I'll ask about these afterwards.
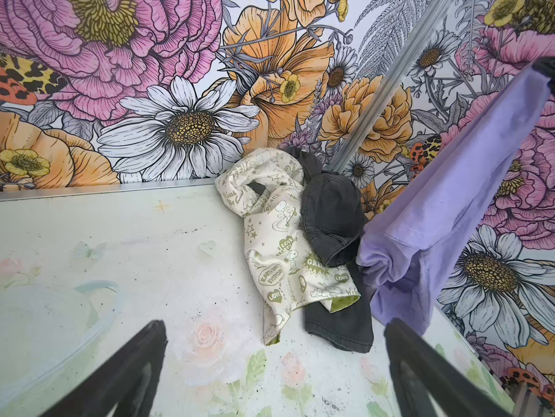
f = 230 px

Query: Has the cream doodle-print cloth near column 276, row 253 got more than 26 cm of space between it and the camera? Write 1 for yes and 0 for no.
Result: 1
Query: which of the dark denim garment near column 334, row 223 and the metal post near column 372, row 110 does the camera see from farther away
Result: It would be the metal post.
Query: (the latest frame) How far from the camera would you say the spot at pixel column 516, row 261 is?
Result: Maybe 55.0 cm.
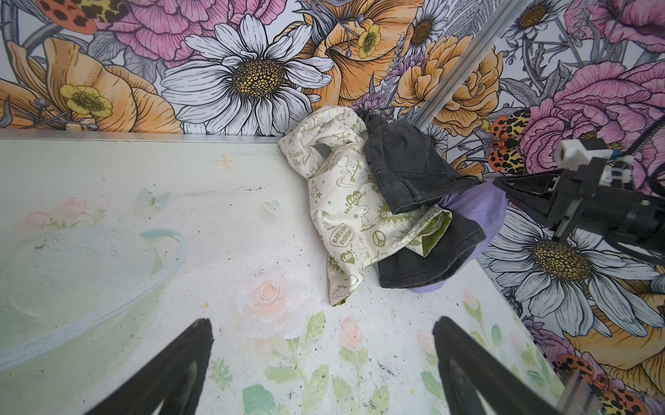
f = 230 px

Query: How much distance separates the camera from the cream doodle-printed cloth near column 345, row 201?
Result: Estimated at 44.4 cm.
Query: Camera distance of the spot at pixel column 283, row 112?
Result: The camera is 56.9 cm from the spot at pixel column 283, row 112.
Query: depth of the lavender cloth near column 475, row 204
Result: 37.7 cm.
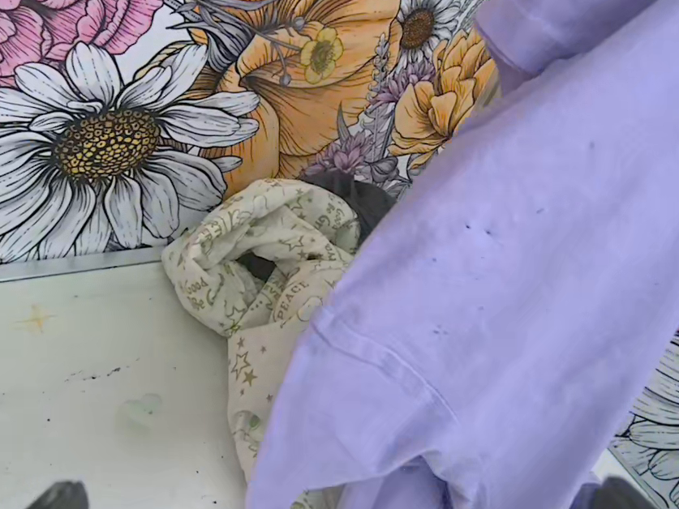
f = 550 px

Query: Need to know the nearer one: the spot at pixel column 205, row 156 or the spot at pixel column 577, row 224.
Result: The spot at pixel column 577, row 224 is the nearer one.
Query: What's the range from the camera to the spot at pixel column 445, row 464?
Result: Roughly 29.0 cm.
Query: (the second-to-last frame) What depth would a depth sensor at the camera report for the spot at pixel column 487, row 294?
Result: 57.5 cm.
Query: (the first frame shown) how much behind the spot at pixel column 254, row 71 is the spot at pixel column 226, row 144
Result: 10.0 cm behind.
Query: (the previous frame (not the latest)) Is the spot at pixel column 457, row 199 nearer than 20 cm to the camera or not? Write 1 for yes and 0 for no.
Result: 0
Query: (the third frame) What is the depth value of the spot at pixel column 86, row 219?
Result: 60.3 cm from the camera.
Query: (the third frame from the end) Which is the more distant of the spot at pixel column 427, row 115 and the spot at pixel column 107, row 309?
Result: The spot at pixel column 427, row 115 is more distant.
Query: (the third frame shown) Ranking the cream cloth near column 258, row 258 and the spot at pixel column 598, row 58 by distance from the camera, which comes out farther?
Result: The cream cloth near column 258, row 258 lies farther out.
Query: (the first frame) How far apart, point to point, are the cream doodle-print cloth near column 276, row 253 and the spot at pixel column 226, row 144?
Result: My estimate is 29.8 cm.
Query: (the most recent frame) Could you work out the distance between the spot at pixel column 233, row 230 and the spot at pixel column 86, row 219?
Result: It comes to 16.7 cm.
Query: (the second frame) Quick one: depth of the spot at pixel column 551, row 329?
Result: Around 58.3 cm.
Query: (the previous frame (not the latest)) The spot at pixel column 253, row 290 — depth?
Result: Its depth is about 36.8 cm.
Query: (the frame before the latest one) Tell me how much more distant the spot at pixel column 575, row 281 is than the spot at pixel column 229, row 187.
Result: Looks like 8.4 cm.
